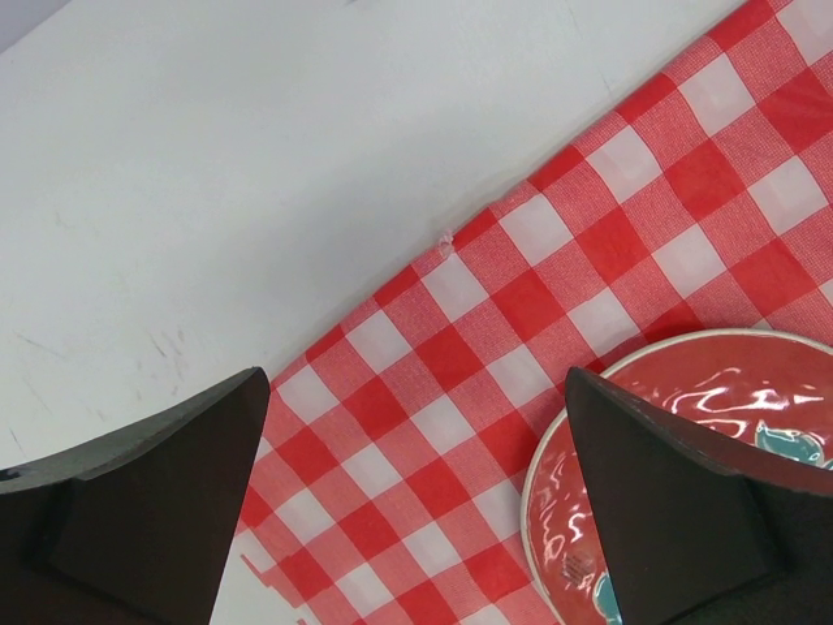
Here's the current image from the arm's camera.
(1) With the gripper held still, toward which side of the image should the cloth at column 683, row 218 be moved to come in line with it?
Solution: Left
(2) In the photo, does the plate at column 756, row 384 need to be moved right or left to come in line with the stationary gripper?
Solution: Left
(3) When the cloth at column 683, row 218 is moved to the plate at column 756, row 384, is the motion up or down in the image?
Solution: Down
